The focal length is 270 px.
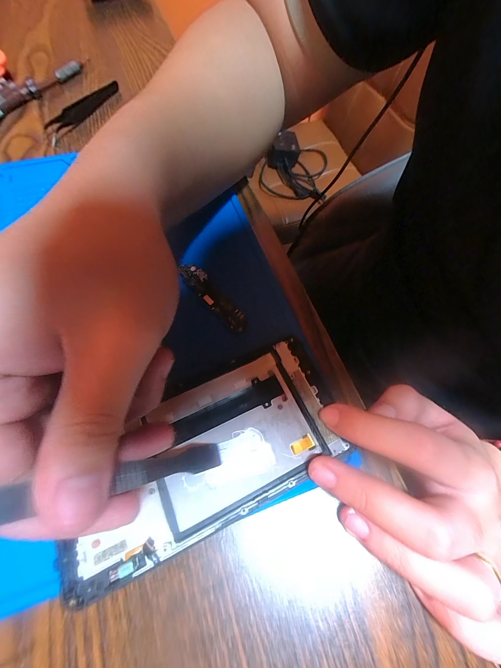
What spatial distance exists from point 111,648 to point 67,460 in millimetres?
93

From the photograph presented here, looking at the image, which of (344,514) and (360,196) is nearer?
(344,514)

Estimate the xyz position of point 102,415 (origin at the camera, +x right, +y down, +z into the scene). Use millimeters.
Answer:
(-48, 26, 87)

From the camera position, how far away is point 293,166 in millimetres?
746

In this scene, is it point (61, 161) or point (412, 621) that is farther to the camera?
point (61, 161)

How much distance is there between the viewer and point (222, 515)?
12.5 centimetres

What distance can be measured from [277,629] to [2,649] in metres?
0.112

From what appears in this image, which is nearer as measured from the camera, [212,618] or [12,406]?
[12,406]

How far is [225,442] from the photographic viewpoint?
5.52 inches

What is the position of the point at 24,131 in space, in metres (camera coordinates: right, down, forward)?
(-0.228, -0.204, 0.271)

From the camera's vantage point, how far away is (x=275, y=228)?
0.666m

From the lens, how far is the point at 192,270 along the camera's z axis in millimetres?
193

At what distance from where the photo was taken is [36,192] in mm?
234

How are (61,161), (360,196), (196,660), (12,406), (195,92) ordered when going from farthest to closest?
(360,196)
(61,161)
(195,92)
(196,660)
(12,406)

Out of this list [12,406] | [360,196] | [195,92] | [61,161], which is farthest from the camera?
[360,196]

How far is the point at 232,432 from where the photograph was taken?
143mm

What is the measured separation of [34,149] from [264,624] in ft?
1.316

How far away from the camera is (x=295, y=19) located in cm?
19.4

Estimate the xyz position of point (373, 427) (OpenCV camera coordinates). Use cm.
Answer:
(5.7, 4.4, 12.5)

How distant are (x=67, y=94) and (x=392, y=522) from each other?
503 mm

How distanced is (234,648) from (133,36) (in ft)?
2.094

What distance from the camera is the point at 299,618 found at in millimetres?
116

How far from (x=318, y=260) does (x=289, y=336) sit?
35.6cm
